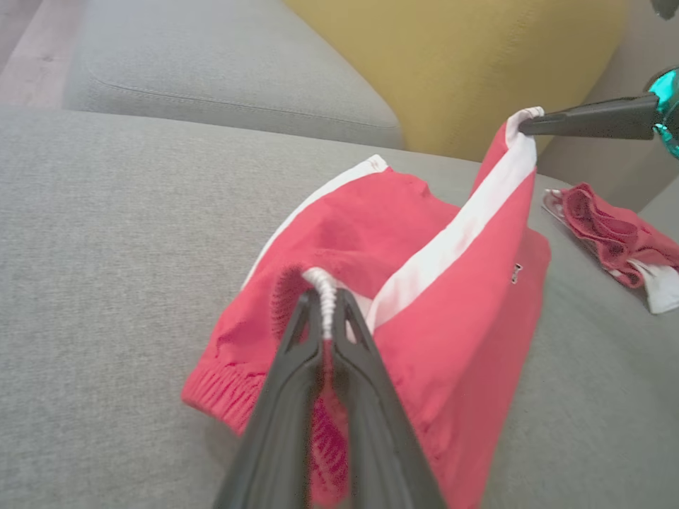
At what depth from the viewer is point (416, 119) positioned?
0.722m

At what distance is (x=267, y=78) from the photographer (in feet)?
1.824

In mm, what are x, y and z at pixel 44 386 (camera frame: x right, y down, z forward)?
(-127, 57, 138)

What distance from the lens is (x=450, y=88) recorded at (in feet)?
2.139

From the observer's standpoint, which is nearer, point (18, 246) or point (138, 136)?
point (18, 246)

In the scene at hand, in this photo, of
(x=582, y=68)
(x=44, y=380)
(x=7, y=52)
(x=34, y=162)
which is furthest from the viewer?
(x=7, y=52)

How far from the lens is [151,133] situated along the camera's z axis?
12.27 inches

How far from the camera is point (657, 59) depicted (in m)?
0.636

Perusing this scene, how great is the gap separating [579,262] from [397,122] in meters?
0.438

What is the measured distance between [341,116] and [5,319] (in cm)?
54.8

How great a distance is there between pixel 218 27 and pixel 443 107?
43.8cm

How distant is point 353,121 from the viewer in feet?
2.014

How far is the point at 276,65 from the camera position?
0.592 m

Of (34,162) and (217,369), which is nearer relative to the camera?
(217,369)

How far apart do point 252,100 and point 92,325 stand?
0.449 m

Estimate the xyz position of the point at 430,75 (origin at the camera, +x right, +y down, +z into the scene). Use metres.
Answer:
(0.175, -0.346, 0.686)

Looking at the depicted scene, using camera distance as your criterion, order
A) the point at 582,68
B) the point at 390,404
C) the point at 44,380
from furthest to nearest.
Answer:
the point at 582,68 → the point at 44,380 → the point at 390,404

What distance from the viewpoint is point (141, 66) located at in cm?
46.6

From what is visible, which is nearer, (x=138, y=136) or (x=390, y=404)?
(x=390, y=404)

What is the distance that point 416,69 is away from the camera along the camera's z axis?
0.717 m

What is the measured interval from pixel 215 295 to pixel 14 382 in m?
0.096

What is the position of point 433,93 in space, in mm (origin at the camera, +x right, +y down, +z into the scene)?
(181, -309, 683)

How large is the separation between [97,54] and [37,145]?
0.311 meters
